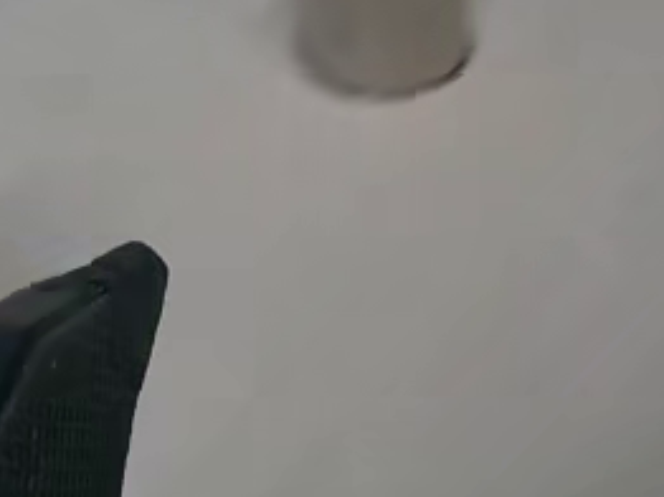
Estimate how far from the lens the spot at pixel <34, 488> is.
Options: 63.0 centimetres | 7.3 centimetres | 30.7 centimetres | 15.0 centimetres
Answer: 7.3 centimetres
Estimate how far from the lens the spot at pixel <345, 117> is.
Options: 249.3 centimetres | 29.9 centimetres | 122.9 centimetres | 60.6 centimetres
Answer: 29.9 centimetres
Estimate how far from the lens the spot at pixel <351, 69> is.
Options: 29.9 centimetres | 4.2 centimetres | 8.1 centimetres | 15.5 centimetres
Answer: 29.9 centimetres
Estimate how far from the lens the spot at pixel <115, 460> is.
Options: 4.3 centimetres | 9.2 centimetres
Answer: 9.2 centimetres
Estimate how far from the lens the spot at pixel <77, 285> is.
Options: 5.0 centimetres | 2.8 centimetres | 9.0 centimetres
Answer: 9.0 centimetres
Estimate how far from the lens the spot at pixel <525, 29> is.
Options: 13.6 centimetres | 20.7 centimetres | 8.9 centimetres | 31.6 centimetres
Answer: 31.6 centimetres
